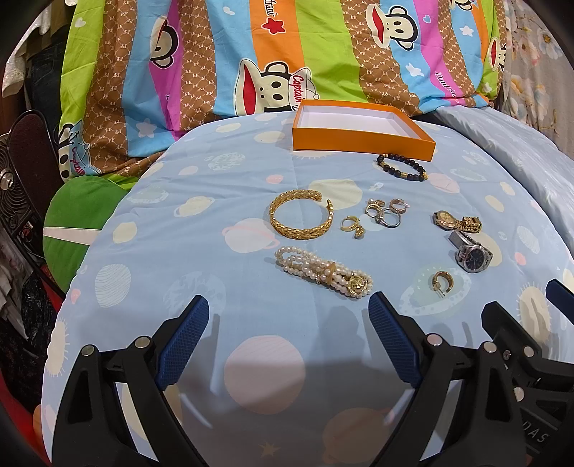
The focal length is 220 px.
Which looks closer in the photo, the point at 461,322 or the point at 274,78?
the point at 461,322

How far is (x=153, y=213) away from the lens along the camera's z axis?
215 mm

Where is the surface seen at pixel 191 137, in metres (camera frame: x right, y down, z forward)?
(-0.191, -0.191, 0.383)

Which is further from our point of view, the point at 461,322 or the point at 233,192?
the point at 233,192

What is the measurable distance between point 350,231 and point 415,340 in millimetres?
118

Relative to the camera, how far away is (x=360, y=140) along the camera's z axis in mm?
263

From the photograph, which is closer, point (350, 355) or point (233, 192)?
point (350, 355)

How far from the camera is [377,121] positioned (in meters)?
0.38

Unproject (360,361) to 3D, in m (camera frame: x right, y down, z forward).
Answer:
(0.042, 0.074, 0.107)

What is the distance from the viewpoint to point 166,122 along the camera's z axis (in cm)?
50.6

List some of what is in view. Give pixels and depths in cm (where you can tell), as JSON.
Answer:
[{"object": "gold hoop earring", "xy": [442, 282]}, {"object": "black bead bracelet", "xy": [401, 166]}, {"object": "silver watch", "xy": [471, 253], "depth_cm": 13.2}, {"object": "gold bangle", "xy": [299, 215]}, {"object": "pearl bracelet", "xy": [323, 271]}, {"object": "dark fan", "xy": [21, 172]}]

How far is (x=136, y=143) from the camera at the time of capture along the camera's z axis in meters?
0.46

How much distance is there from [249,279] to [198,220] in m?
0.09

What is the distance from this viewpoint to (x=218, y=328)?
12.8cm

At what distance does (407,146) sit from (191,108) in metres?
0.52

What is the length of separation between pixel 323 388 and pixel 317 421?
2.0cm

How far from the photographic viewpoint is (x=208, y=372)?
0.351ft

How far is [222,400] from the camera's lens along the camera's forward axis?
0.10 m
